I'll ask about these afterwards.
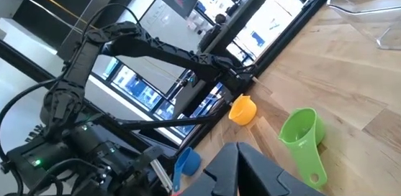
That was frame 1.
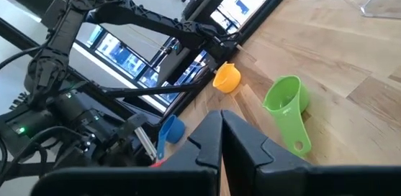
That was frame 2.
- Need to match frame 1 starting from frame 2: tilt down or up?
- Up.
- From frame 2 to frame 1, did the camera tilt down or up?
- Up.
